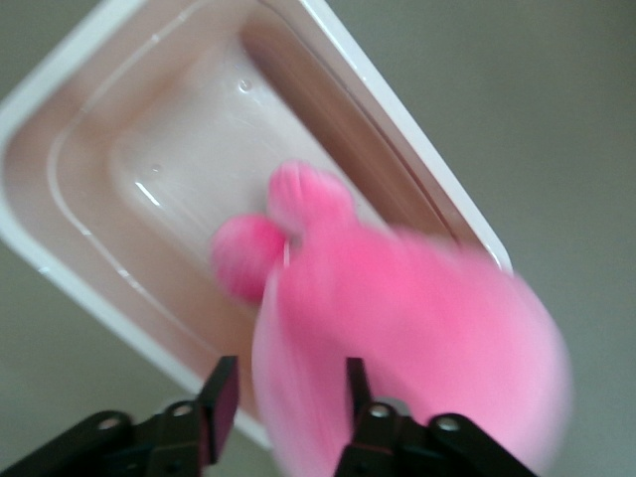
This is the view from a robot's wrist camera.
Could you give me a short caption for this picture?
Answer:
A robot gripper hovers by a fuzzy pink object over a pale plastic tub.
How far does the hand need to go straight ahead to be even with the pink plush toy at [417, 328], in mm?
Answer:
approximately 25 millimetres
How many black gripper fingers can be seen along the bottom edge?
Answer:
Two black gripper fingers are visible.
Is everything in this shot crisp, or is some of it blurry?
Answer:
The image is soft, and the fuzzy object in particular looks blurred.
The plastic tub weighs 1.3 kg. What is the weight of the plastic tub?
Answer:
1.3 kg
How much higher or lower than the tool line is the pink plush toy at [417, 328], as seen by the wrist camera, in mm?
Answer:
up by 14 millimetres
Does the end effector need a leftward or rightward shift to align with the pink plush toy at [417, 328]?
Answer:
right
